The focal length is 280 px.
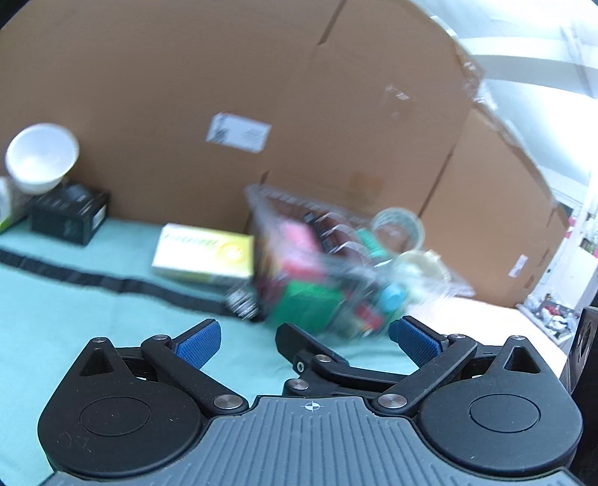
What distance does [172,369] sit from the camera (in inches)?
2.82

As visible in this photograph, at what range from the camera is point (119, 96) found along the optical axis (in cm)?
27.8

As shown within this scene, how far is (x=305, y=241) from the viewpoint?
0.348 m

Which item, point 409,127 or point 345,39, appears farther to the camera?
point 409,127

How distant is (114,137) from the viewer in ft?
1.002

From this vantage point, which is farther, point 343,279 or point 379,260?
point 379,260

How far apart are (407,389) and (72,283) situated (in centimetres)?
32.1

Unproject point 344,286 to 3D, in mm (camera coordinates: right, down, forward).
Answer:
(39, 36, 307)

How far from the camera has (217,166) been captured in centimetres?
38.4

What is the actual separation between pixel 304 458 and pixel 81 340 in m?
0.242

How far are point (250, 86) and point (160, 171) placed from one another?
180 mm

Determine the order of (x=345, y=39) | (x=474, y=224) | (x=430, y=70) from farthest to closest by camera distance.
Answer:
(x=474, y=224) > (x=430, y=70) > (x=345, y=39)

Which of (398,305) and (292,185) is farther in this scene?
(292,185)

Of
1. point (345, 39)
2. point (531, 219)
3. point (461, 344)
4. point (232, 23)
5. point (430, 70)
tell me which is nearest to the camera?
point (461, 344)

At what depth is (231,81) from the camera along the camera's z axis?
0.323m

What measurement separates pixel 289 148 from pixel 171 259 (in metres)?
0.237

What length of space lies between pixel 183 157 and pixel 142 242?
0.136 m

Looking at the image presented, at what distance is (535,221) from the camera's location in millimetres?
740

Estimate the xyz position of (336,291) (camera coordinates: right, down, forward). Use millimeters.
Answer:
(31, 41, 308)

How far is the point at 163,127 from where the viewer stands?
327 mm

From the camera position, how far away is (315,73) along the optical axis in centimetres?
35.0

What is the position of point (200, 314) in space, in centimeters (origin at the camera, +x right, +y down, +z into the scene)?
(-11.9, 6.6, 28.4)

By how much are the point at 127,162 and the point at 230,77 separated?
0.193m
